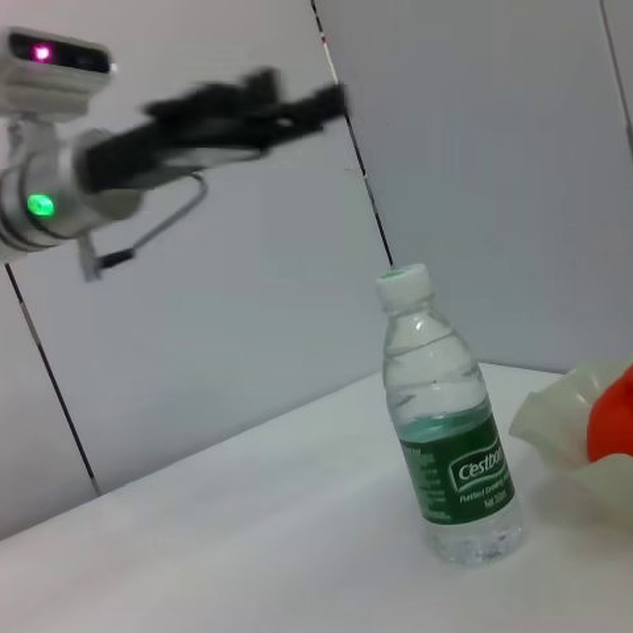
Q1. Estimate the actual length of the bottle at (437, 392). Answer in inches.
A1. Looks like 7.0 in.

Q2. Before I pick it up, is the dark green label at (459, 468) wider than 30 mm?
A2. Yep

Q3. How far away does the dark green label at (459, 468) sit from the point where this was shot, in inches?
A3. 17.9 in from the camera.

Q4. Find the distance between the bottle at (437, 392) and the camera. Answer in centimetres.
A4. 44.9 cm from the camera.

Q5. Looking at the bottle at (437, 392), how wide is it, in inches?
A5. About 2.2 in.

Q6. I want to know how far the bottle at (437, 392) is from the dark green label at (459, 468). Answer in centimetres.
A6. Best guess: 4.6 cm.

